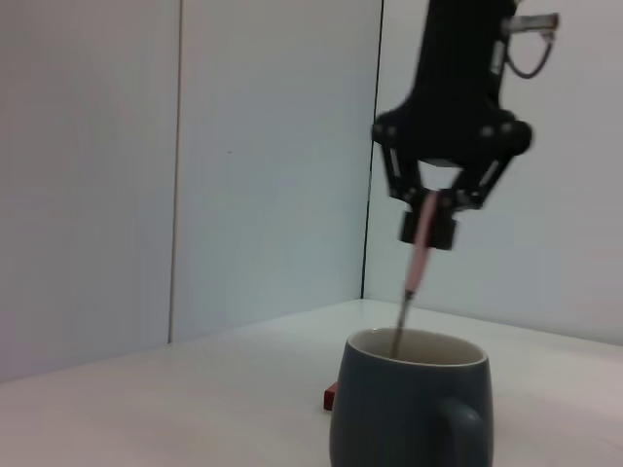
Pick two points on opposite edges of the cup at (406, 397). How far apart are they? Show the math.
Real size ≈ 8.1 cm
Opposite edges: (336, 397), (491, 397)
Size in pixels = 491 − 336 = 155 px
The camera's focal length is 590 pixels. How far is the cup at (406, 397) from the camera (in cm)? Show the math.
Depth = focal length × real size / size in pixels = 590 × 8.1 / 155 = 30.8 cm
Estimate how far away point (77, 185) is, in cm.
52.7
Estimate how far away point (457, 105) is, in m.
0.355
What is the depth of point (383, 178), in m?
0.940
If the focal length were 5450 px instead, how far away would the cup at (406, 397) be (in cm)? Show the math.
Depth = focal length × real size / size in pixels = 5450 × 8.1 / 155 = 284.8 cm
